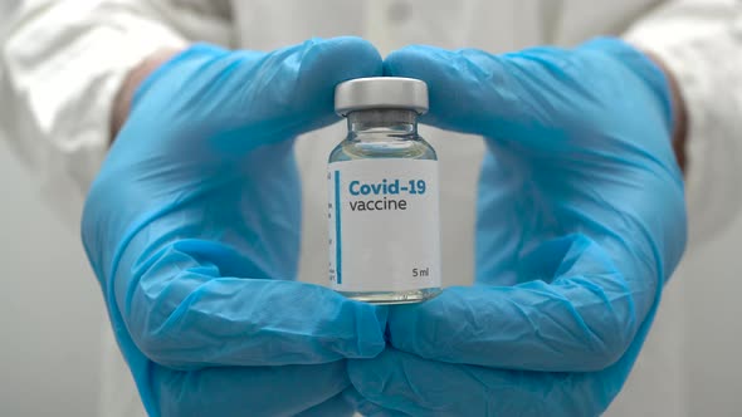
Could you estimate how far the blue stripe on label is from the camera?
8.6in

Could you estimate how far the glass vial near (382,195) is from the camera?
8.3in

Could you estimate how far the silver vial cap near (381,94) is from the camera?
8.5in

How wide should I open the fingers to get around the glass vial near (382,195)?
0.9in

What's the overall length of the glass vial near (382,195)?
1.9in

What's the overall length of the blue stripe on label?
1.0in

